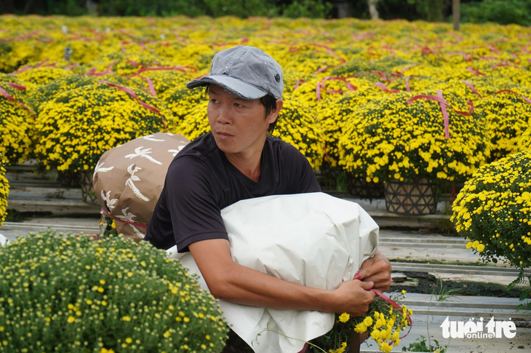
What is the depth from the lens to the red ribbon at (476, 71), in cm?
647.3
